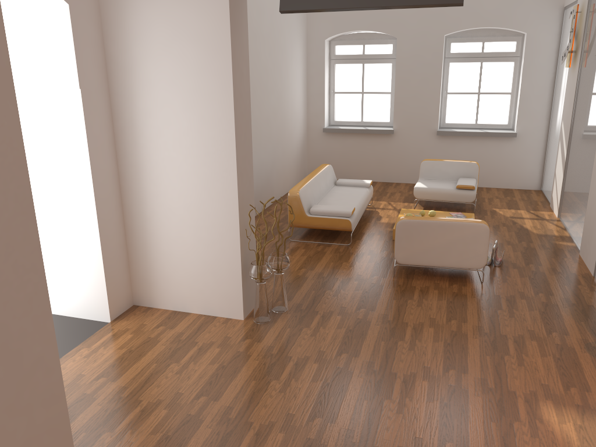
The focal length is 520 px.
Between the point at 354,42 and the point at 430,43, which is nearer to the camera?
the point at 430,43

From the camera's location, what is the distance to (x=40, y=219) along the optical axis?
4.46 meters

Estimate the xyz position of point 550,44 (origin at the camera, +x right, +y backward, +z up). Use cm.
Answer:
(413, -843, 292)

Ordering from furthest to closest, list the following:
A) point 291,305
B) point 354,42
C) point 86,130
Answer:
point 354,42 → point 291,305 → point 86,130

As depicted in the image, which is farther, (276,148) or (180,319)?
(276,148)

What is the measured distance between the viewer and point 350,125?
33.2ft

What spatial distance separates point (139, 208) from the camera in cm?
454

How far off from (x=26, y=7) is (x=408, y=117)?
6.85m

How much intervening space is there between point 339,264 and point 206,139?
2.33 metres

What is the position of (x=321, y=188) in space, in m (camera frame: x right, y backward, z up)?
(0.33, -7.33, 0.50)

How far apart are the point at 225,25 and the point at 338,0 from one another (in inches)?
34.6

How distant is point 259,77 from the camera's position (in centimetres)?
746

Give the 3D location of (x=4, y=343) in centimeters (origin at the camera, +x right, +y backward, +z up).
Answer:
(-118, -208, -48)

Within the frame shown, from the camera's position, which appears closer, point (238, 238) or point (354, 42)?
point (238, 238)

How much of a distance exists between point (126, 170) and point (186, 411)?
216 centimetres

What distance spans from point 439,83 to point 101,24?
646 centimetres

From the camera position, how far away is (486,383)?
362 centimetres

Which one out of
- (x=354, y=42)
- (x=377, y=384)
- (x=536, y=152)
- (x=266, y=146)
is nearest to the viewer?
(x=377, y=384)

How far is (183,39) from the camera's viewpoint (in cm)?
399

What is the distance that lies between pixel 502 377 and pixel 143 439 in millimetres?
2465

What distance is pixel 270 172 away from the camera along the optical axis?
26.9ft

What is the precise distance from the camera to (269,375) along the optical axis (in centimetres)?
374

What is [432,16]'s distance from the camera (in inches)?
347
